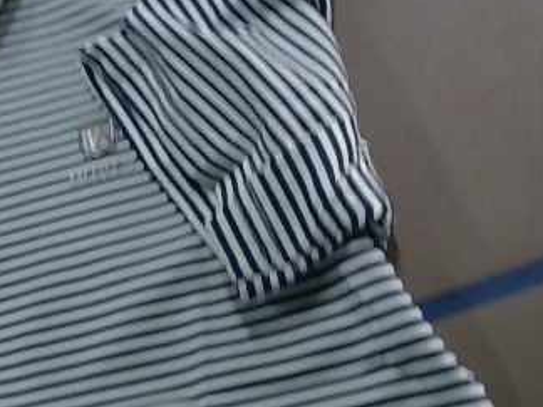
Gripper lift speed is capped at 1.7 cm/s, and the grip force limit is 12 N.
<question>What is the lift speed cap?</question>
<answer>1.7 cm/s</answer>
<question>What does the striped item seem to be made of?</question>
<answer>It seems to be made of soft, woven or knitted fabric.</answer>
<question>Identify whichever of the point at (297, 381) and the chest logo near (101, 139) lies farther from the camera.</question>
<answer>the chest logo near (101, 139)</answer>
<question>Guess how far the point at (480, 278) is from the lens. Roughly is fine.</question>
<answer>29 centimetres or so.</answer>
<question>Work out how far the point at (287, 350) is from the camera's viewpoint. Roughly is fine.</question>
<answer>The point at (287, 350) sits about 30 centimetres away.</answer>
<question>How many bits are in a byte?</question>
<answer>Eight bits</answer>
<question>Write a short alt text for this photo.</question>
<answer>A striped garment with its sleeve lying across it, on a brownish surface.</answer>
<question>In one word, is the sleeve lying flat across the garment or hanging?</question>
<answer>Lying</answer>
